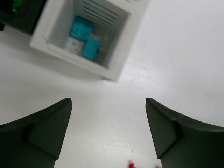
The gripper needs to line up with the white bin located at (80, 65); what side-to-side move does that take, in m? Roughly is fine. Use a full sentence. Centering the tool tip on the white bin located at (80, 65) calls for a sideways translation of 0.03 meters to the left.
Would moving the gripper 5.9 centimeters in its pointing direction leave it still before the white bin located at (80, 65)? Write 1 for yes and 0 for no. 0
